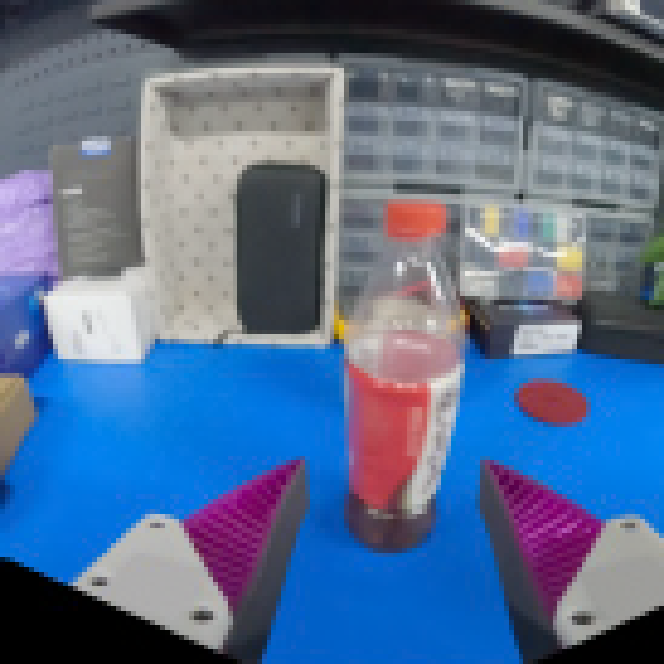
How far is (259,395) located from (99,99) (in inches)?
26.11

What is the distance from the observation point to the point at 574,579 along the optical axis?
0.070 m

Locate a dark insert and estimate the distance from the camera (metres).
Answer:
(244, 205), 0.481 metres

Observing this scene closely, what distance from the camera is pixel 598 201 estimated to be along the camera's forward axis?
0.553 meters

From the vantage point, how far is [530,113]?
501 mm

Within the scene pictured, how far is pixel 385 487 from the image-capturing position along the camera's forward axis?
244mm

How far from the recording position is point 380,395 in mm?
212

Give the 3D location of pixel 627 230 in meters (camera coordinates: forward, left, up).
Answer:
(0.567, -0.489, 0.165)

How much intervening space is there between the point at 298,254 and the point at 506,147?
33.4 cm

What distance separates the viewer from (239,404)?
43.9cm

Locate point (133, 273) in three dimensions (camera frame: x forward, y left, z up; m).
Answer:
(0.540, 0.279, 0.075)

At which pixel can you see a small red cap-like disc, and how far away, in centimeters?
(554, 399), 42.9 centimeters

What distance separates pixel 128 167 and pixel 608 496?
675 millimetres

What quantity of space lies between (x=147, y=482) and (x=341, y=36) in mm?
696

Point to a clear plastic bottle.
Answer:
(404, 385)

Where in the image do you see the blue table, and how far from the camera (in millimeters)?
(138, 487), 319 millimeters

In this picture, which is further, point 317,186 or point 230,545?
point 317,186

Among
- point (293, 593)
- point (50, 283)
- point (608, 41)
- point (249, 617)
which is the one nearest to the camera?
point (249, 617)

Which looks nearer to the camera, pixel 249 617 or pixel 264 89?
pixel 249 617

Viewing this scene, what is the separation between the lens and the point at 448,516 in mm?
299

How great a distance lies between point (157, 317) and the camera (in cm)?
54.7
